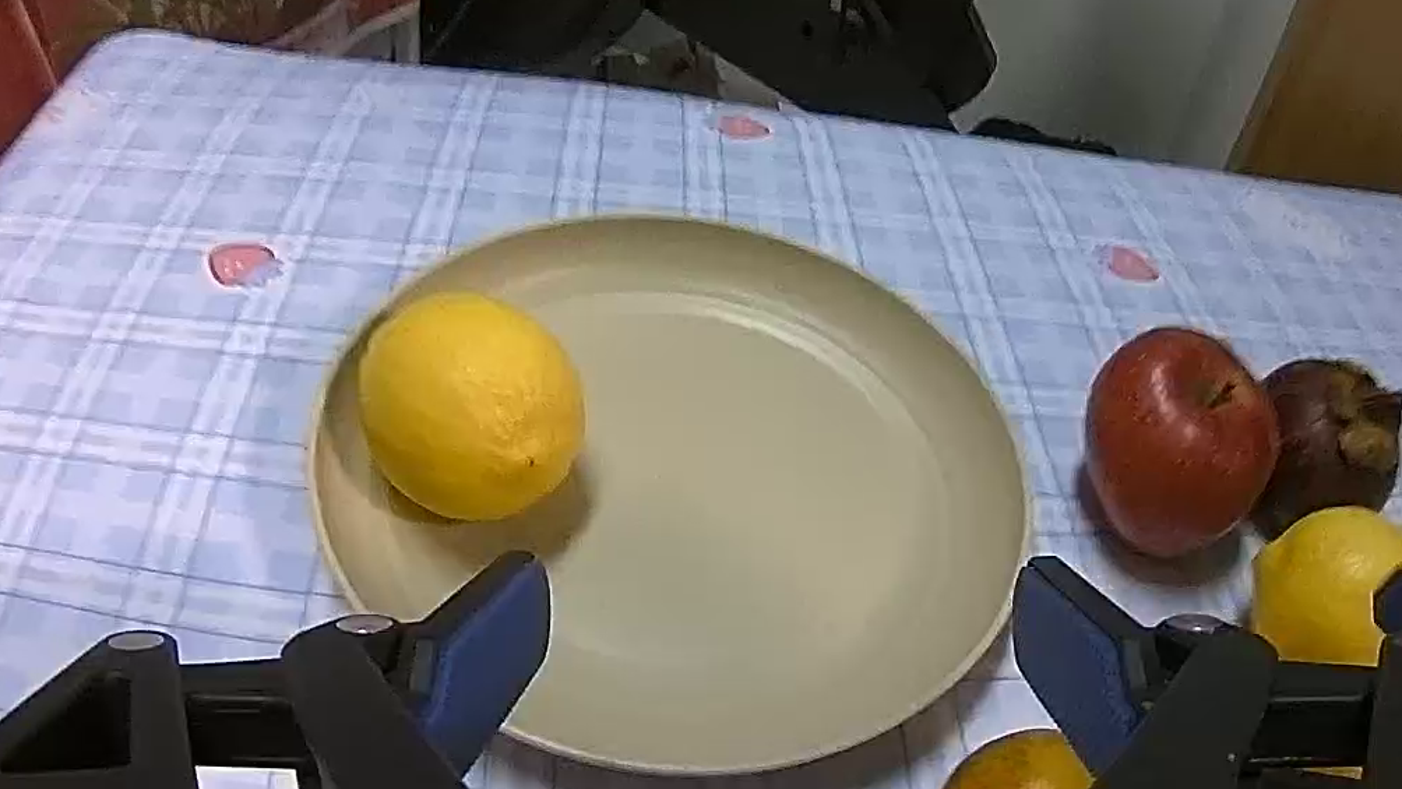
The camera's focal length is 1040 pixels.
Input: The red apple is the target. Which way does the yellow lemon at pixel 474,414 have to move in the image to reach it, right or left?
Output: right
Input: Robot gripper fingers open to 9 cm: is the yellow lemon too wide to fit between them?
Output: No
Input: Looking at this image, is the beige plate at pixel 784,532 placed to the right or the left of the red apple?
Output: left
